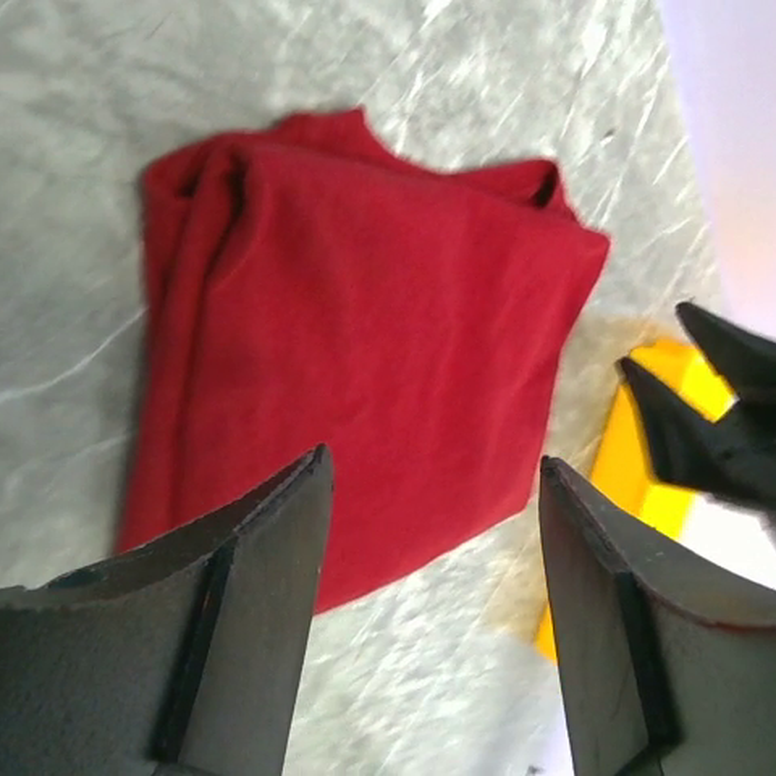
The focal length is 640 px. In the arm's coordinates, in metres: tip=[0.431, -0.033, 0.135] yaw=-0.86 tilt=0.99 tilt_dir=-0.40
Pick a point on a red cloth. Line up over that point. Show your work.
Red cloth: at (350, 298)
Spot straight below the gripper: (174, 347)
Gap right in the picture ≈ 0.075 m
Gap up in the picture ≈ -0.004 m
Picture right, in the arm's axes = (cos(yaw), sin(yaw)) = (cos(-0.86), sin(-0.86)) = (0.652, -0.758)
Picture up, in the arm's axes = (-sin(yaw), cos(yaw)) = (0.758, 0.652)
Move = gap right · picture right + gap up · picture up = 0.075 · (0.652, -0.758) + (-0.004) · (0.758, 0.652) = (0.046, -0.059) m
New position = tip + move = (0.431, -0.033) + (0.046, -0.059) = (0.477, -0.092) m
Distance to move = √(0.046² + (-0.059)²) = 0.075 m
Lined up before moving (within 0.02 m)? 0.075 ≥ 0.02, so no
